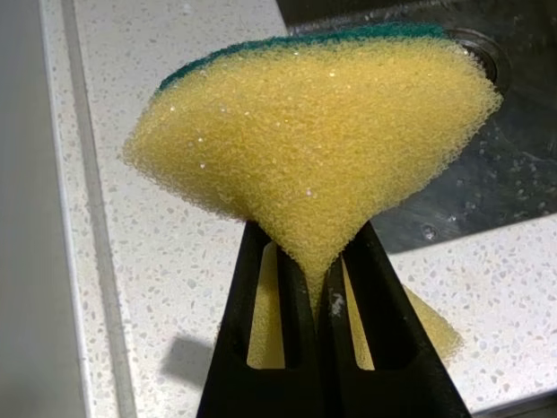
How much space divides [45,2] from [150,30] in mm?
74

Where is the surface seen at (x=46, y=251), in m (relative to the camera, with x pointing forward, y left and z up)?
(0.262, 0.106, -0.019)

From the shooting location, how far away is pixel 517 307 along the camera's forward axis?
1.085 ft

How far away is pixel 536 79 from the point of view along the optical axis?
68.3 cm

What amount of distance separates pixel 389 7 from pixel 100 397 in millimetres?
588

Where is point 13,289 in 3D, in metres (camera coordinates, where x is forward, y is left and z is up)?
(0.212, 0.098, -0.030)

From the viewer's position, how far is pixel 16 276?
0.720ft

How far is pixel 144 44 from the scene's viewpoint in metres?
0.41

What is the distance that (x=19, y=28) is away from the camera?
0.31 meters

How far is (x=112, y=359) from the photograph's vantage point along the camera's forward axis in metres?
0.28

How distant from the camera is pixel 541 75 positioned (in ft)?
2.25

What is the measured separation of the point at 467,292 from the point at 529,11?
0.53 meters

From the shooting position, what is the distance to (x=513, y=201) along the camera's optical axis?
60.7 cm

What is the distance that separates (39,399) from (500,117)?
586mm

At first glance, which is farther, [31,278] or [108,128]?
[108,128]

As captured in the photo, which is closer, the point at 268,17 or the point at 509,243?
the point at 509,243
